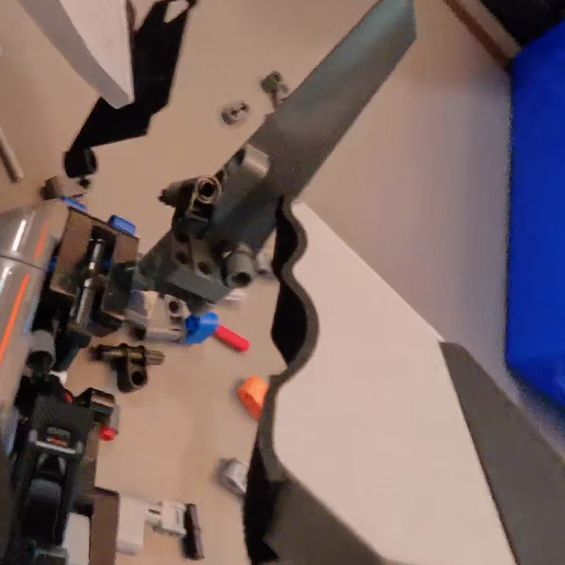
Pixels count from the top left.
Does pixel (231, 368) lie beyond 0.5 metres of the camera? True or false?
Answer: False
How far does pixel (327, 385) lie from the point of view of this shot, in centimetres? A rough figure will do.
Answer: 9 centimetres
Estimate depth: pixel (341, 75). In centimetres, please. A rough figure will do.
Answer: 15 centimetres
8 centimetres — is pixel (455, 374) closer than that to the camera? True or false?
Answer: False
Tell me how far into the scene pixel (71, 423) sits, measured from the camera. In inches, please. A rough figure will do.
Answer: 5 inches
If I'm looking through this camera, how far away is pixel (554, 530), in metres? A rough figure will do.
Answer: 0.08 metres
